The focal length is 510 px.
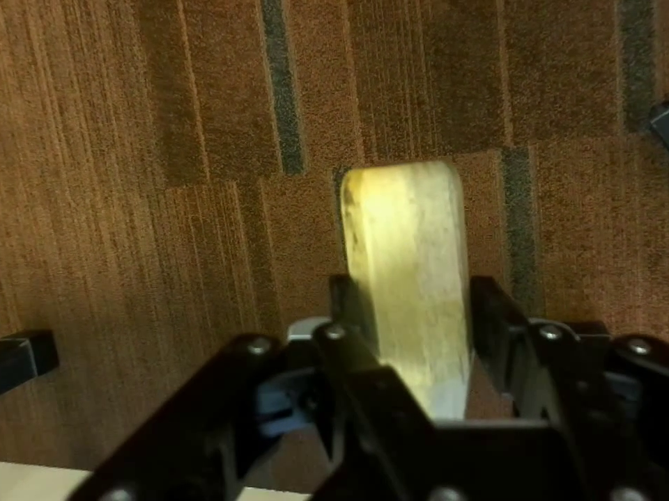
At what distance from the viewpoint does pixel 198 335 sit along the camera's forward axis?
3.992 ft

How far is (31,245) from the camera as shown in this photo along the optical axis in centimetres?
131.4

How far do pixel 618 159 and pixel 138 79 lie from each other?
96.6cm

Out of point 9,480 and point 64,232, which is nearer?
point 9,480

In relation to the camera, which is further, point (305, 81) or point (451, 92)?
point (305, 81)

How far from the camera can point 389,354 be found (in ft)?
0.499

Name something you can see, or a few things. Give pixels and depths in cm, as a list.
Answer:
- pale handle [408,230]: 14.4 cm

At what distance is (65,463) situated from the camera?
57.25 inches

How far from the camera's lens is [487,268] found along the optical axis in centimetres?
98.0

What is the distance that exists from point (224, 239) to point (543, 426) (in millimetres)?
1082

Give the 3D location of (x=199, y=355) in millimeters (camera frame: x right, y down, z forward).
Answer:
(-327, 256, 1228)

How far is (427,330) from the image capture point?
0.150 metres

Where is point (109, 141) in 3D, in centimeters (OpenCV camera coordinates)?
(-52.5, -25.4, 117.5)

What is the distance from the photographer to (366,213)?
0.478ft

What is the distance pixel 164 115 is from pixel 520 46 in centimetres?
73.1

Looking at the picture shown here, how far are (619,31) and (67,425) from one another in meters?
1.587

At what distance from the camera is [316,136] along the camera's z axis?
1.025 m

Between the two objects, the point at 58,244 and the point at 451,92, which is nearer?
the point at 451,92
